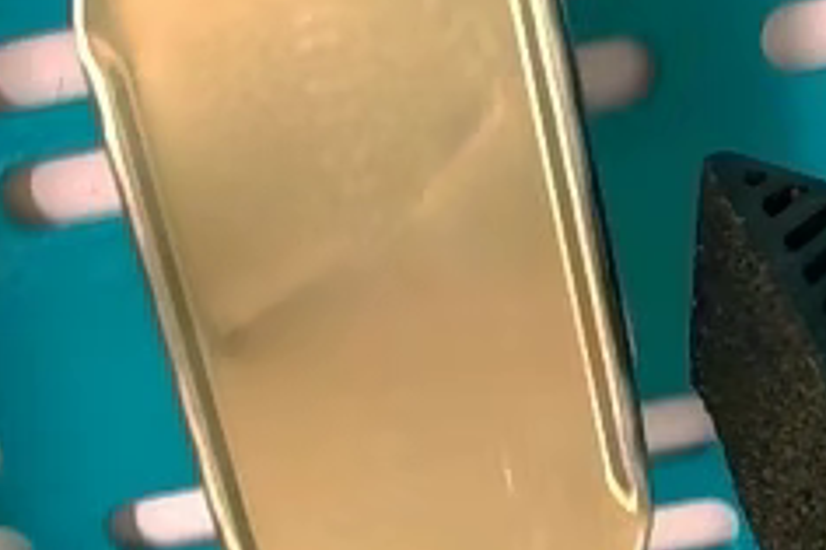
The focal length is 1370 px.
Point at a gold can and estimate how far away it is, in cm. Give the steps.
Pixel: (320, 29)
Endpoints: (151, 281), (594, 193)
Size in the image = √((594 - 151)² + (281 - 193)²) = 452 px
True size ≈ 5.0 cm
Depth = focal length · true size / size in the image = 1370 · 5.0 / 452 = 15.2 cm
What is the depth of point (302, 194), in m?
0.148
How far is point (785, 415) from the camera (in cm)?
11.1
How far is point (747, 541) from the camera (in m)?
0.215
